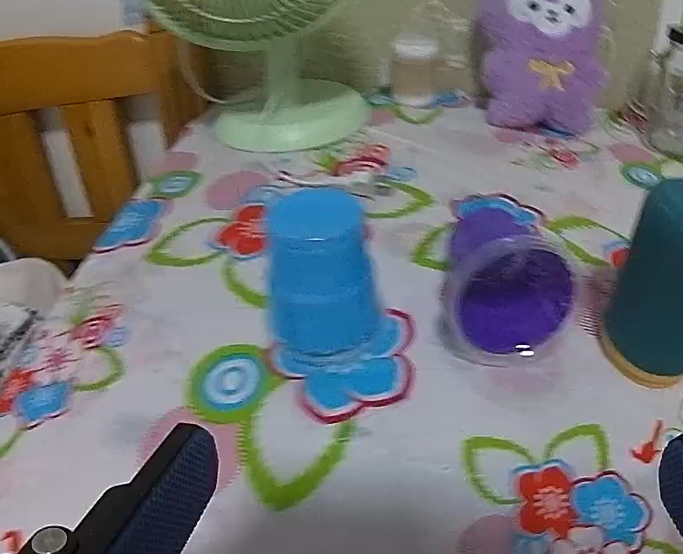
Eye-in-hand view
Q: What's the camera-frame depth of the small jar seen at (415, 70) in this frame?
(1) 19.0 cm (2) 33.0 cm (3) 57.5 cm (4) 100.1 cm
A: (3) 57.5 cm
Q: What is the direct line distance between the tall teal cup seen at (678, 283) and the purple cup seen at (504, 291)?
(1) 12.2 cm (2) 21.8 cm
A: (1) 12.2 cm
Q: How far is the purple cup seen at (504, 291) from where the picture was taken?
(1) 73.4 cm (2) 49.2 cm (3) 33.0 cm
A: (3) 33.0 cm
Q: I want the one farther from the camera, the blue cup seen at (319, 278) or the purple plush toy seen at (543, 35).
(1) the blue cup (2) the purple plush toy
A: (2) the purple plush toy
